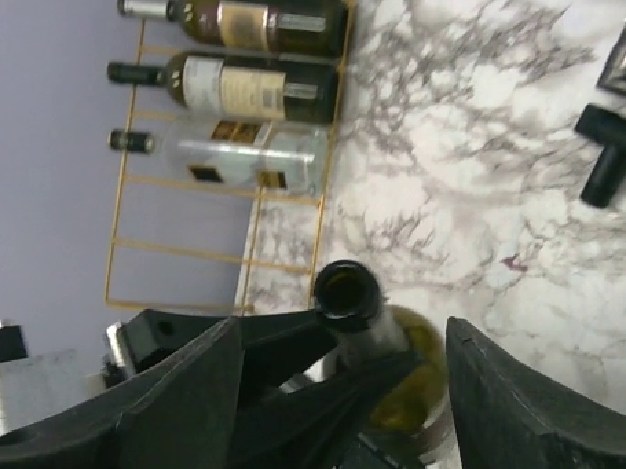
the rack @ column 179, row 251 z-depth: 86.7 centimetres
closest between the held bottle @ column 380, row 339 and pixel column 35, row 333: the held bottle @ column 380, row 339
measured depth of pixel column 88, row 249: 80.5 centimetres
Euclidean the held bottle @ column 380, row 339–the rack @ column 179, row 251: 68.0 centimetres
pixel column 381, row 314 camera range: 21.5 centimetres
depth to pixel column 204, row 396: 11.2 centimetres
